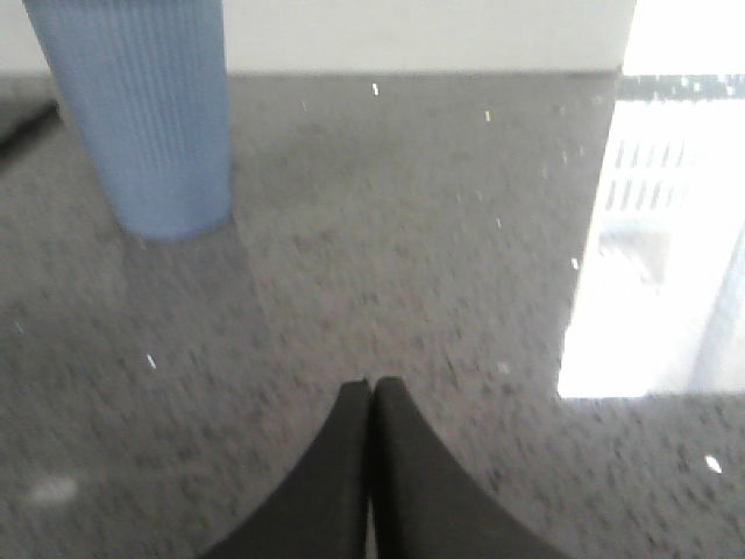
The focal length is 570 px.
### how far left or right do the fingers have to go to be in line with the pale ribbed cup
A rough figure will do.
left 9 cm

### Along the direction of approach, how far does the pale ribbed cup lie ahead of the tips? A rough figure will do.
approximately 14 cm

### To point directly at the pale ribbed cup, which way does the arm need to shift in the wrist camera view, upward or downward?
up

